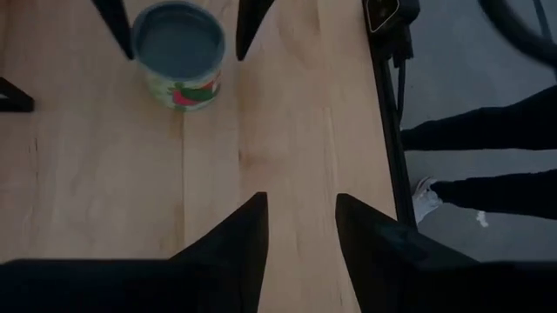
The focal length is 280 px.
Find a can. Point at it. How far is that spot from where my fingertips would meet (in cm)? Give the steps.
Where the fingertips would meet: pixel (306, 208), depth ~ 11.0 cm
Can: pixel (177, 30), depth ~ 20.5 cm
Forward = object depth - fingertip depth = 20.5 - 11.0 = 9.5 cm
Right of the fingertips ~ -8.6 cm
Down from the fingertips ~ -11.3 cm
Distance = sqrt(forward**2 + right**2 + down**2) = sqrt(9.5**2 + (-8.6)**2 + (-11.3)**2) = 17.1 cm
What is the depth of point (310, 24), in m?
0.299
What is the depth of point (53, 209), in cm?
20.6
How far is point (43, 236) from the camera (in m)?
0.201
